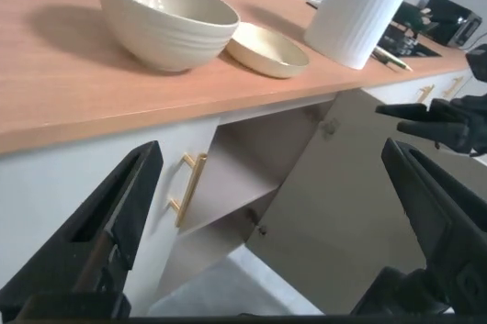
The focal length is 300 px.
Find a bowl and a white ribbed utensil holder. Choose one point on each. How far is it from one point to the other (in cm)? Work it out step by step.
Bowl: pixel (174, 28), depth ≈ 25.7 cm
White ribbed utensil holder: pixel (354, 16), depth ≈ 58.3 cm
Difference across the image ≈ 31.7 cm
Depth difference = 58.3 − 25.7 = 32.6 cm
Total distance = √(difference across the image² + depth difference²) = √(31.7² + 32.6²) = 45.5 cm
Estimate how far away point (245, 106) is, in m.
0.356
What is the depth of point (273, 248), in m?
0.933
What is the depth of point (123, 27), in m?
0.272
